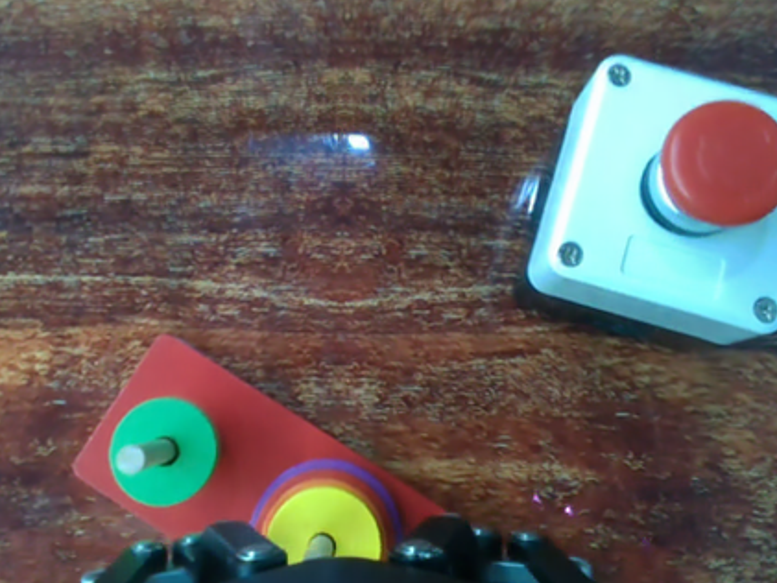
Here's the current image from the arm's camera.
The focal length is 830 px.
Operator: If the robot was trying to centre the green disc at pixel [165, 417], did its aim overshoot to the right? Format: JSON
Robot: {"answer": "yes"}
Operator: Printed on a clear overhead transparency and flipped over, which side of the red push button at pixel [726, 157] would the tiny yellow disc at pixel [323, 510] show up on, right or left? Format: JSON
Robot: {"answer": "right"}
Operator: If the image is read out row by row starting from the top, is the red push button at pixel [726, 157] reached after the tiny yellow disc at pixel [323, 510]? Format: JSON
Robot: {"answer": "no"}
Operator: Does a leftward nudge carry the green disc at pixel [165, 417] toward the centre or away from the centre of the image? Format: JSON
Robot: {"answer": "away from the centre"}
